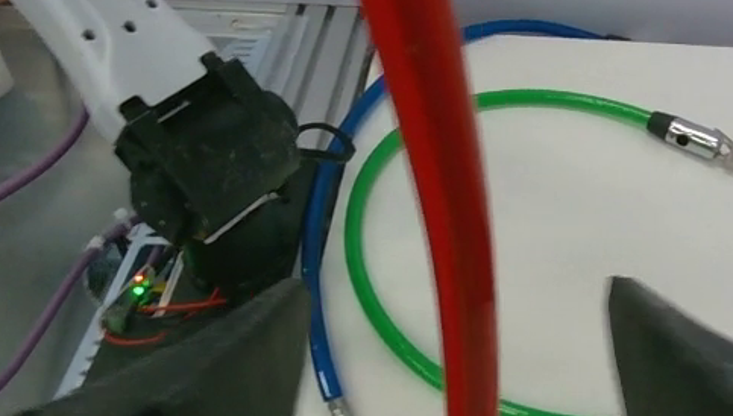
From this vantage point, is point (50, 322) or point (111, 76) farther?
point (50, 322)

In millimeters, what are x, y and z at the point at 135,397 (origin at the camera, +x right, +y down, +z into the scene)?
(-28, 23, 85)

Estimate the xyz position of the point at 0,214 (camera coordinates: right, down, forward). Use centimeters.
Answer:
(-25.9, 0.5, 51.4)

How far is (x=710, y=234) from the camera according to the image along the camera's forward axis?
1.433 ft

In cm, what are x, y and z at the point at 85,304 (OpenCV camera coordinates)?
(-17.8, 6.2, 45.3)

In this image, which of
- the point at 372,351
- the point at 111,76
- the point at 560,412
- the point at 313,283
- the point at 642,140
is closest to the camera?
the point at 111,76

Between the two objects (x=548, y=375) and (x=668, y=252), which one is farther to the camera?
(x=668, y=252)

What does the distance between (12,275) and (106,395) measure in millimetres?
438

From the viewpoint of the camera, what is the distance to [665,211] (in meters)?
0.455

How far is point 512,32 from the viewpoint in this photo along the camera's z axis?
61.4 centimetres

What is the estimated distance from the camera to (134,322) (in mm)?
434

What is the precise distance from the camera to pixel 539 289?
424 millimetres

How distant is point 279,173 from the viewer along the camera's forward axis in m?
0.370

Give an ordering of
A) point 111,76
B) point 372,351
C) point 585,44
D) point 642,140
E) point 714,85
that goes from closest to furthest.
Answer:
point 111,76, point 372,351, point 642,140, point 714,85, point 585,44

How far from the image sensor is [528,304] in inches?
16.44

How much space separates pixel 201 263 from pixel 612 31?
1.485ft

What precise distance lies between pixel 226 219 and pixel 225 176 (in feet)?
0.083

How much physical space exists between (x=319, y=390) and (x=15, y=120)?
1.191 ft

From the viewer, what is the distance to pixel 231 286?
432 mm

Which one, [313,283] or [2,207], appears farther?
[2,207]

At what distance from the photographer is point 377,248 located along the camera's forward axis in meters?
0.462

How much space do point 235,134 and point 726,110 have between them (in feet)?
1.331

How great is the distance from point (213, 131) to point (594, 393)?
0.851 feet
